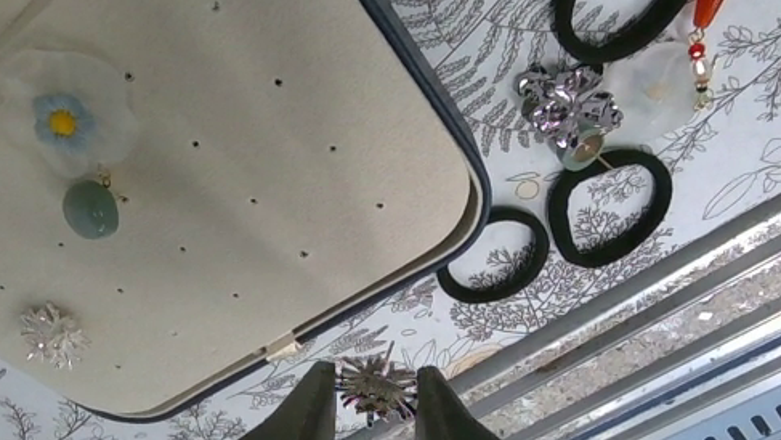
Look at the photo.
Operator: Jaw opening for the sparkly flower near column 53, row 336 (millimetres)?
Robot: It's about 21 mm across.
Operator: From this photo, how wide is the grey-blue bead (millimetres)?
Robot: The grey-blue bead: about 14 mm.
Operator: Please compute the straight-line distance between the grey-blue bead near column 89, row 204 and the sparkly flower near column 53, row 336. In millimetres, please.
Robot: About 55 mm, straight-line.
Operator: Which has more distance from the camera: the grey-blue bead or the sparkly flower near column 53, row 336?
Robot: The sparkly flower, by depth.
